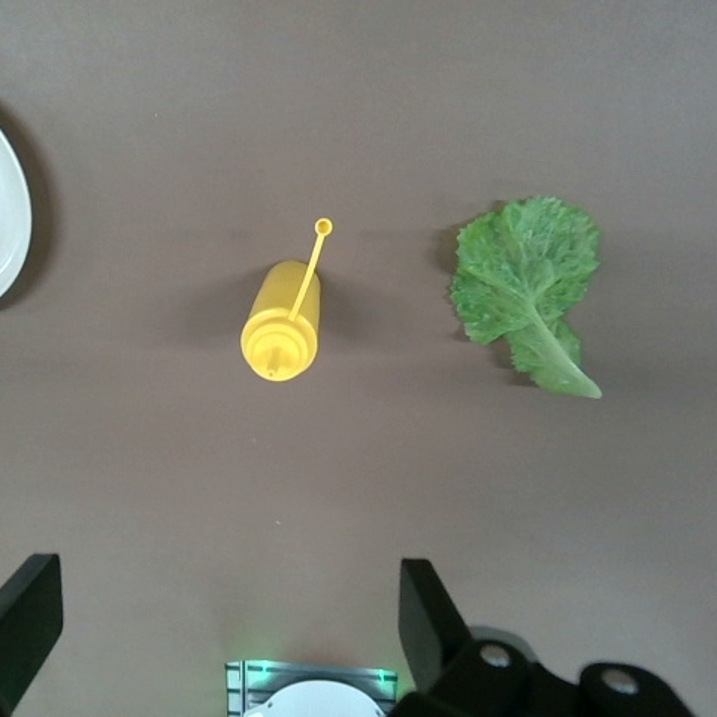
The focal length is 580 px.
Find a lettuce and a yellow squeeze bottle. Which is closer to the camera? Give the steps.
Lettuce: at (528, 262), depth ≈ 44.3 cm
Yellow squeeze bottle: at (278, 336), depth ≈ 34.3 cm
Compare the depths: 34.3 < 44.3
Answer: yellow squeeze bottle
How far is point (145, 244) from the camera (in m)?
0.481
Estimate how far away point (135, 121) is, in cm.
44.4
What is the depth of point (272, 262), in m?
0.479
